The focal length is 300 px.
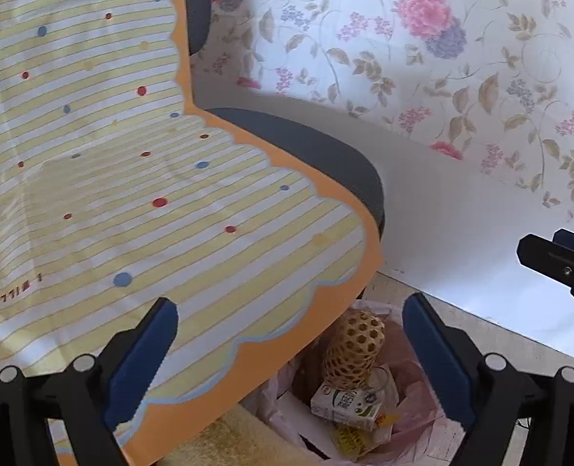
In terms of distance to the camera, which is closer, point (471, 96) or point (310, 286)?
point (310, 286)

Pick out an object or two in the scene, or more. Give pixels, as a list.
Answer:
- net sleeve (352, 351)

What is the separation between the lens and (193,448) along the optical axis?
20.9cm

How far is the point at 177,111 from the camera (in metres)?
0.44

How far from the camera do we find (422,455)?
0.909 feet

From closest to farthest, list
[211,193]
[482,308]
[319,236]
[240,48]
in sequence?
[319,236], [211,193], [240,48], [482,308]

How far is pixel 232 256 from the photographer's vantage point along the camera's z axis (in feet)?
0.77

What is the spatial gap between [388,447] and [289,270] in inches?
13.72

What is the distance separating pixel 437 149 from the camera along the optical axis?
57.1cm

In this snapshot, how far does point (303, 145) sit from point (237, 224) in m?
0.16

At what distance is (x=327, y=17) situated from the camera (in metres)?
0.51

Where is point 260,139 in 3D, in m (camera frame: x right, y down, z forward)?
(-0.034, -0.120, 0.375)

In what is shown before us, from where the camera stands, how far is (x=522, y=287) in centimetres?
63.6

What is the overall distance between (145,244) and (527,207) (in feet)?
2.37

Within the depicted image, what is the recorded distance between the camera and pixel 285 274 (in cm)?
23.1

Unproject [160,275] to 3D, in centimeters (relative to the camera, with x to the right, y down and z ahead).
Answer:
(-9.4, 3.2, 21.0)

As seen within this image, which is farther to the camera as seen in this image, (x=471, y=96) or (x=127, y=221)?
(x=471, y=96)

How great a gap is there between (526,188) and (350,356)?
0.52 meters
